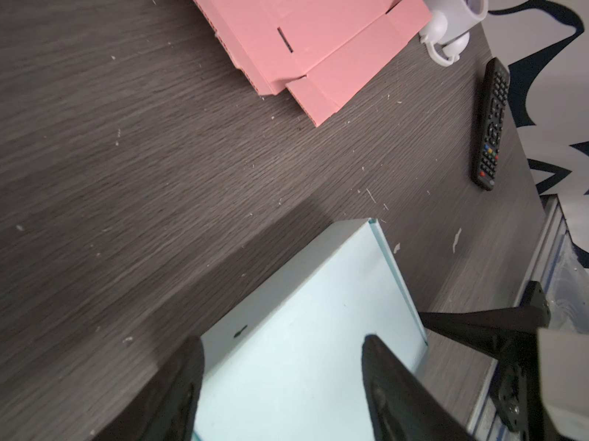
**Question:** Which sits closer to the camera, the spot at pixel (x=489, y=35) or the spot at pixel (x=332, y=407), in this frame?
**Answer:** The spot at pixel (x=332, y=407) is closer to the camera.

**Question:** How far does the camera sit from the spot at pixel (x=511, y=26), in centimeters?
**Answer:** 42 cm from the camera.

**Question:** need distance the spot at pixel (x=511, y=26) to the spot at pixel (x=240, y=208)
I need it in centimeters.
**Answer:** It's about 56 cm.

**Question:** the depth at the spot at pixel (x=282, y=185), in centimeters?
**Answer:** Roughly 18 cm from the viewpoint.

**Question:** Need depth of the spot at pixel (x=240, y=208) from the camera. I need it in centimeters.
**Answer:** I'd estimate 16 cm.

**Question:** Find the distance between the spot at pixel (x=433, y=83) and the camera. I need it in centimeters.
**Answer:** It's roughly 31 cm from the lens.

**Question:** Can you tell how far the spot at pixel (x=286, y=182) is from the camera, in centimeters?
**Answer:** That's 19 cm.

